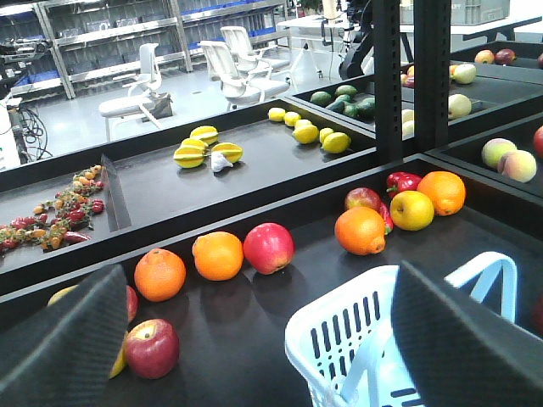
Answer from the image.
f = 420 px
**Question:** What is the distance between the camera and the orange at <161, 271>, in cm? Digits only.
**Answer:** 74.2

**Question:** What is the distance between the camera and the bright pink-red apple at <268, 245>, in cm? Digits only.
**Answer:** 75.4

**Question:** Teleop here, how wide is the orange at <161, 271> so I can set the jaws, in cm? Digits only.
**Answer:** 8.9

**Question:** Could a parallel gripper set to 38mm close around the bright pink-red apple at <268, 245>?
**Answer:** No

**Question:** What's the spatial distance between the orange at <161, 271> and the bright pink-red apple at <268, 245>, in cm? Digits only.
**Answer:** 19.4

